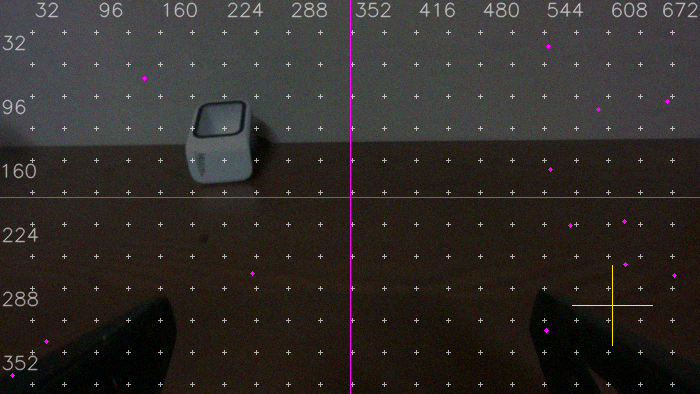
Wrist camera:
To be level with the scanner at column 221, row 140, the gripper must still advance 0.39 m.
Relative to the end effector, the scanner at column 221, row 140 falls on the left.
